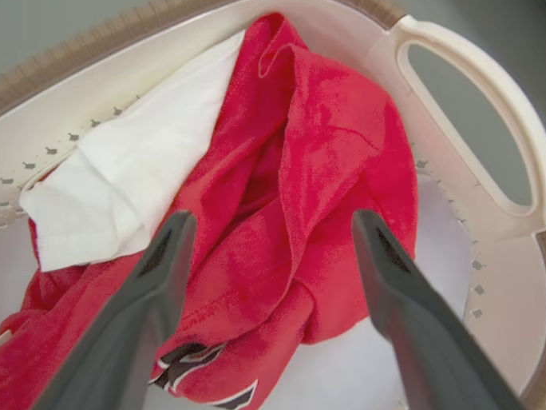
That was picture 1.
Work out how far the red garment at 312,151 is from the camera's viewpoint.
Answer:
16.4 centimeters
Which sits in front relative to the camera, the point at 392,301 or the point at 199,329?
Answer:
The point at 392,301
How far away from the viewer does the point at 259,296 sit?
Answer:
17.8 centimeters
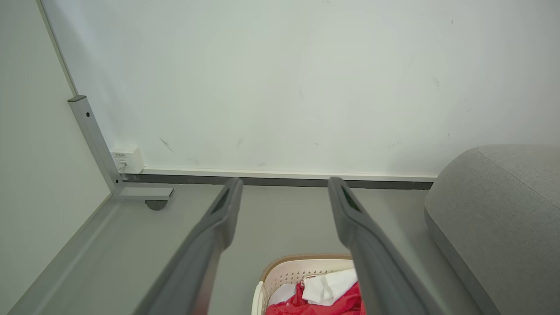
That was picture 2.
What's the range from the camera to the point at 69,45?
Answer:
58.5 centimeters
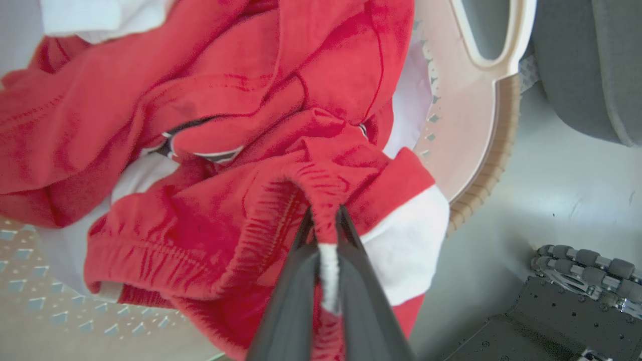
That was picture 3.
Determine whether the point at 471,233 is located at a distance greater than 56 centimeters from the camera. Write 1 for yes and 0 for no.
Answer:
0
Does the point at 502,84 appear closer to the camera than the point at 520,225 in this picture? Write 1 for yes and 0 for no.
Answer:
1
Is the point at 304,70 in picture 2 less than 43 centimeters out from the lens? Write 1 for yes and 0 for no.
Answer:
0
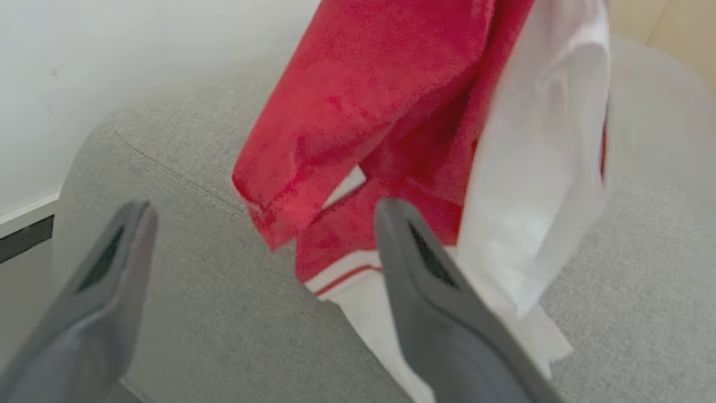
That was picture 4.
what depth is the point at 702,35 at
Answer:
115.5 centimeters
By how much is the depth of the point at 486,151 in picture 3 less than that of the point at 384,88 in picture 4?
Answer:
5.4 centimeters
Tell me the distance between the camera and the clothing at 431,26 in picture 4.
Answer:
17.5 centimeters
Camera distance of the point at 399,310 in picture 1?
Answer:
7.6 centimeters
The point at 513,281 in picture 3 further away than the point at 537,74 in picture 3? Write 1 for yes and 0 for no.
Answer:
1
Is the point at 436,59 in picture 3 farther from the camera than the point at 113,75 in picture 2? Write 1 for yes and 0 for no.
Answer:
0
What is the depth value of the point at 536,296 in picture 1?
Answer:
17.3 centimeters
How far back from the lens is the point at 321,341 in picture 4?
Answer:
36.3 centimeters
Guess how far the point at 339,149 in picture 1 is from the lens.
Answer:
16.9 centimeters
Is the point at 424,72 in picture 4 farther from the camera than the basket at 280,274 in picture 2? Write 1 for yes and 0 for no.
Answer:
0
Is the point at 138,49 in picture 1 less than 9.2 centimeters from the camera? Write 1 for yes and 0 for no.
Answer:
0
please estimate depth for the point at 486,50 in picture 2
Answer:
61.4 centimeters
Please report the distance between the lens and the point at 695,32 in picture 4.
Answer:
115.5 centimeters
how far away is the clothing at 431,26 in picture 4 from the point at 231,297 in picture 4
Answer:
26.3 centimeters
